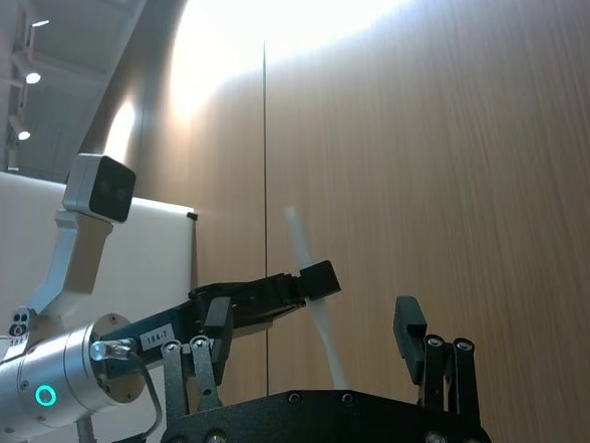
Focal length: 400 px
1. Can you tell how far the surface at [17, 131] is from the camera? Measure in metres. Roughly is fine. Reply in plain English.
Close to 3.61 meters.
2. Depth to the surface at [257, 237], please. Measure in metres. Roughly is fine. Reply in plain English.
0.78 meters or so.
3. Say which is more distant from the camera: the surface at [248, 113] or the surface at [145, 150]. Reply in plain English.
Probably the surface at [145, 150].
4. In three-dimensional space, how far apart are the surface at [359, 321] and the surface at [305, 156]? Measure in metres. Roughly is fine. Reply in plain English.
Estimated: 0.30 meters.
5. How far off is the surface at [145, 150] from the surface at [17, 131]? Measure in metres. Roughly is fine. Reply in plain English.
2.82 meters or so.
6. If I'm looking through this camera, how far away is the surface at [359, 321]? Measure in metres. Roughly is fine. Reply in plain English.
Maybe 0.53 meters.
